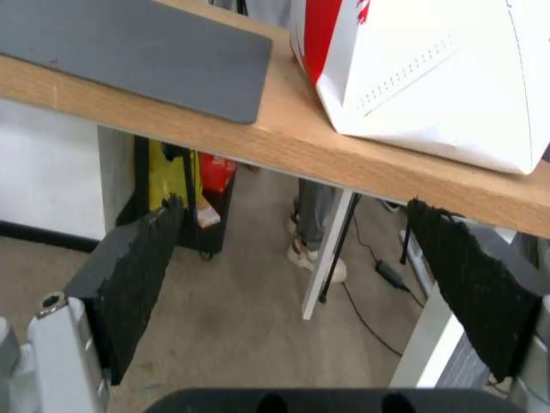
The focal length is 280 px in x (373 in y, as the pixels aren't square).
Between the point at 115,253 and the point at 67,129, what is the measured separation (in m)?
1.049

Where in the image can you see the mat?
(144, 57)

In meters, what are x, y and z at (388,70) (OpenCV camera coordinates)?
(0.089, -0.081, 0.219)

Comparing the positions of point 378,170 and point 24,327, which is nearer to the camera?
point 378,170

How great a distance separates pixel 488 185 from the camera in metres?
0.234

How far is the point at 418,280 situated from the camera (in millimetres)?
1458

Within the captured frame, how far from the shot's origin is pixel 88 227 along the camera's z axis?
3.404 feet

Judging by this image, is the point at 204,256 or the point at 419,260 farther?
the point at 419,260

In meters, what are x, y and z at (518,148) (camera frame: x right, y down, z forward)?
(0.213, -0.038, 0.239)

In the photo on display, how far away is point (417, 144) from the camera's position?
24.1 cm

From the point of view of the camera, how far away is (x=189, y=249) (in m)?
1.184

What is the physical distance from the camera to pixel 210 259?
3.859ft

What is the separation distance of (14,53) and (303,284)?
44.77 inches

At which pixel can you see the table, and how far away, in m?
[298,137], 0.205 m

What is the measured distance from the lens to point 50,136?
0.904m

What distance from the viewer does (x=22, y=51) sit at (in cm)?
19.4

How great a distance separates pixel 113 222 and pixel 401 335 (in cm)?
124.2

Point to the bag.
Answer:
(447, 81)

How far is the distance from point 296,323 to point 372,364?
1.013ft

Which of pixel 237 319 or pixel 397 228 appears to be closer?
pixel 237 319
